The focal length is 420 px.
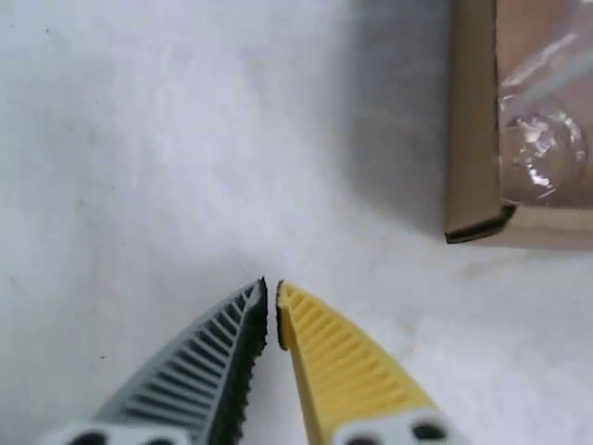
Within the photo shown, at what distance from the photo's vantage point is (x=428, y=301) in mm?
138

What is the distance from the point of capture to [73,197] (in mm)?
157

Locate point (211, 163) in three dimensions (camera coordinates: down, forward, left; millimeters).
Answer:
(-22, 152, 31)

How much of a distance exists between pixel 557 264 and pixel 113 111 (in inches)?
6.49

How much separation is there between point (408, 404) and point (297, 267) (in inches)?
2.63

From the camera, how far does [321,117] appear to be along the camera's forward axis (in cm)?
15.0

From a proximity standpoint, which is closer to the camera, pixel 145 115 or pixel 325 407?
pixel 325 407

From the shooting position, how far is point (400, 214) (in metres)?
0.14

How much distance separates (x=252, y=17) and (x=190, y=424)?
0.14 m

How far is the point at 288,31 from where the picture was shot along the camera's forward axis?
0.511 feet

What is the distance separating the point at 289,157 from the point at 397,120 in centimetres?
4.0

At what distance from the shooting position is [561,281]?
0.13m

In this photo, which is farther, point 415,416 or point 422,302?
point 422,302

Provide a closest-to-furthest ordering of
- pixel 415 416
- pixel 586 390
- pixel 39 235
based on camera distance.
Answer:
pixel 415 416, pixel 586 390, pixel 39 235

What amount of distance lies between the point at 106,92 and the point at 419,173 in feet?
0.40

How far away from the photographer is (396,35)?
5.94 inches

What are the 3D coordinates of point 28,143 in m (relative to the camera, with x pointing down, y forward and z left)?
(-0.031, 0.162, 0.104)

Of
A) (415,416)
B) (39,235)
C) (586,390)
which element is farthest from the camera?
(39,235)

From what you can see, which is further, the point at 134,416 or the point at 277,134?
the point at 277,134

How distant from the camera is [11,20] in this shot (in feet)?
0.56

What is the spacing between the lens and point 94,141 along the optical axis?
15.9cm

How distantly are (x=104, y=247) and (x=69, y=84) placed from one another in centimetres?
6.6

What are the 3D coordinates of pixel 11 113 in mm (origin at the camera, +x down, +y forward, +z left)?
(-43, 164, 113)
